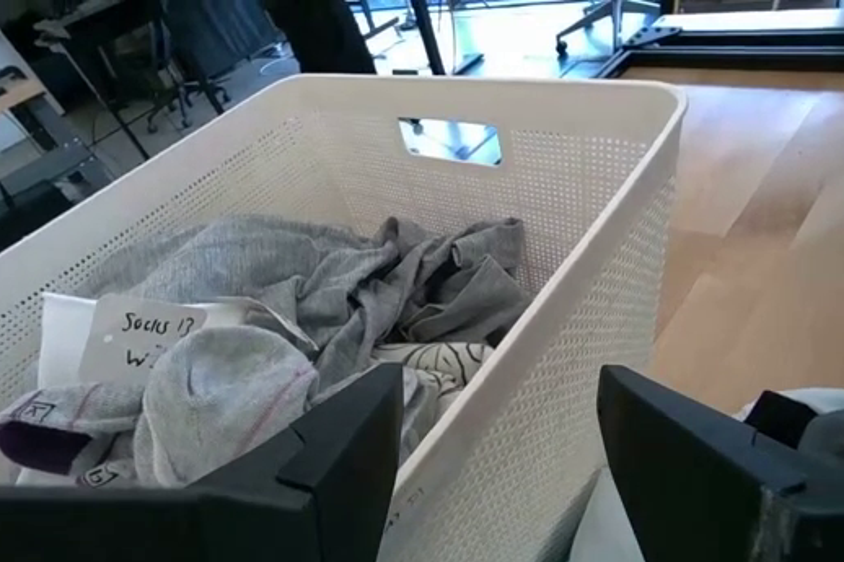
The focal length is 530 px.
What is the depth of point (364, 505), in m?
0.079
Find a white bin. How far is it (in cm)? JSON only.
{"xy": [303, 157], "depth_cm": 39.8}
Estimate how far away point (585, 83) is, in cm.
23.8
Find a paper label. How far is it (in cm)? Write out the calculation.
Position in the image: (140, 326)
Endpoints: (136, 384), (150, 300)
Span in pixels = sqrt((150 - 136)**2 + (384 - 300)**2) = 85 px
Actual span ~ 3.4 cm
Depth = focal length * actual span / span in pixels = 530 * 3.4 / 85 = 21.2 cm
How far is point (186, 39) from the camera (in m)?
3.709
